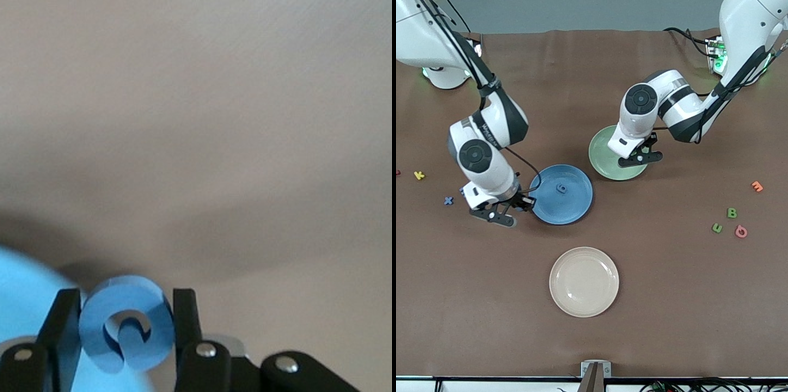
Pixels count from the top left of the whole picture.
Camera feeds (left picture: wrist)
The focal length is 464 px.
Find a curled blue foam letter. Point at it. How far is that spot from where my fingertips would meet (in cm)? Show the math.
Where the fingertips would meet: at (124, 313), depth ~ 16.4 cm
Curled blue foam letter: at (126, 328), depth ~ 14.8 cm
Ahead = object depth - fingertip depth = 14.8 - 16.4 = -1.6 cm
Right of the fingertips ~ 0.1 cm
Down from the fingertips ~ -0.1 cm
Total distance = sqrt(ahead**2 + right**2 + down**2) = sqrt((-1.6)**2 + 0.1**2 + (-0.1)**2) = 1.6 cm
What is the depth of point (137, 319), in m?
0.153
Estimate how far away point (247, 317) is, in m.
0.215
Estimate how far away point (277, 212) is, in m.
0.206
